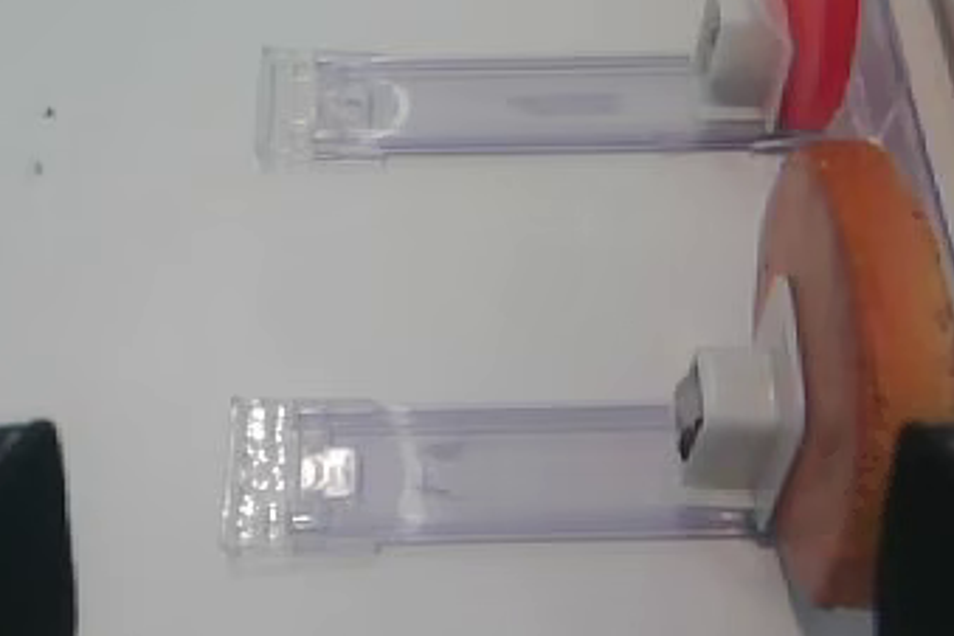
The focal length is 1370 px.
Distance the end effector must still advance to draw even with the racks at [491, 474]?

~7.3 in

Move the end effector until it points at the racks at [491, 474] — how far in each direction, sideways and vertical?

right: 0.3 in, then down: 5.0 in

